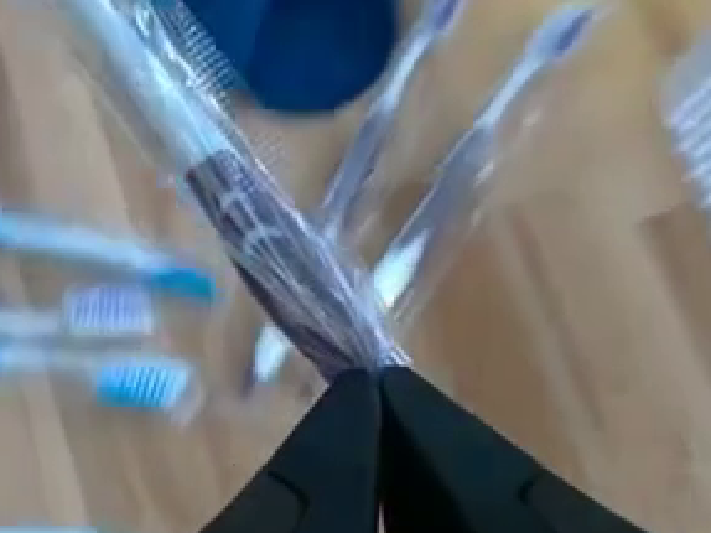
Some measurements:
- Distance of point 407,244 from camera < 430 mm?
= Yep
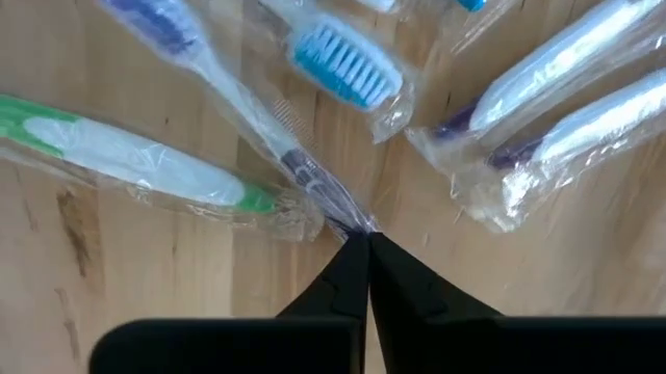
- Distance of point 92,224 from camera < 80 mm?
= Nope
